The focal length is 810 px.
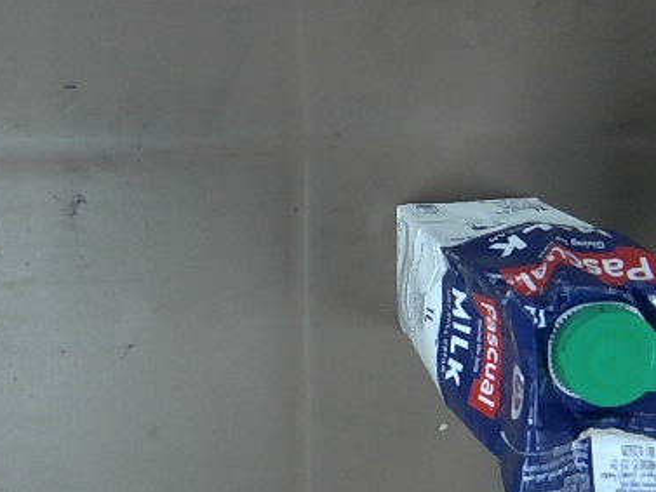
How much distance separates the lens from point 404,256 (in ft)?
1.383

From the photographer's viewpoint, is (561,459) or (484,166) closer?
(561,459)

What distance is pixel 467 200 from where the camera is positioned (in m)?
0.440

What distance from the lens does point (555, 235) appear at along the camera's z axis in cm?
30.1

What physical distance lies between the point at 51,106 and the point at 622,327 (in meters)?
0.297

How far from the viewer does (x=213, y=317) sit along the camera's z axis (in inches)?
17.30

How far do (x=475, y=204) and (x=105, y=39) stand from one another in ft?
0.686

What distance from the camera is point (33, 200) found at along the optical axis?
1.376 ft

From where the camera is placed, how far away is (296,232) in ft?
1.427

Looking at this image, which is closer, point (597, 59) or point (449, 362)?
point (449, 362)

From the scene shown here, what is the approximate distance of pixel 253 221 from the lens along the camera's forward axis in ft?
1.416

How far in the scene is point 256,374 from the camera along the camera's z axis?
448 millimetres

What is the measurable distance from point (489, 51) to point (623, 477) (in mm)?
237

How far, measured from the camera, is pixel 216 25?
1.350ft

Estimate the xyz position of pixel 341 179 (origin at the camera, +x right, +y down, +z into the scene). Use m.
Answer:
(0.007, -0.035, 0.432)

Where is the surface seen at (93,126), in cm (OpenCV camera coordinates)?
(-12.3, -6.3, 41.5)

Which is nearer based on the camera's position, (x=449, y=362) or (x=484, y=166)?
(x=449, y=362)

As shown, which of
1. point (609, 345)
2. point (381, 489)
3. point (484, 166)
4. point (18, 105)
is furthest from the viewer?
point (381, 489)

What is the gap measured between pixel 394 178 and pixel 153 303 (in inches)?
5.75

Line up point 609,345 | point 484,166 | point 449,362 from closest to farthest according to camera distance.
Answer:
point 609,345 → point 449,362 → point 484,166

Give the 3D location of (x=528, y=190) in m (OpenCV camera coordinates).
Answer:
(0.106, -0.029, 0.441)

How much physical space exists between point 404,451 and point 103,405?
17.3cm

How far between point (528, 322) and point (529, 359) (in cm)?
1.1
